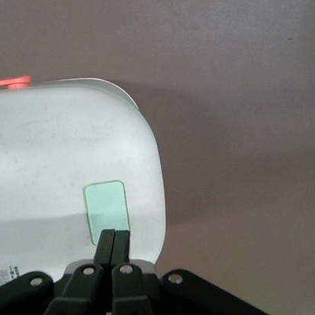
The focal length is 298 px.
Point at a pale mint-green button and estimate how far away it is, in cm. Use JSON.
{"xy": [106, 202], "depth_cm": 18.5}
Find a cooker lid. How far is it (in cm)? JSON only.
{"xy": [18, 174], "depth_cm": 17.6}
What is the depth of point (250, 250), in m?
0.41
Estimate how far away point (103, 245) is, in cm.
13.2
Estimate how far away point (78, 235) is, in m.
0.19
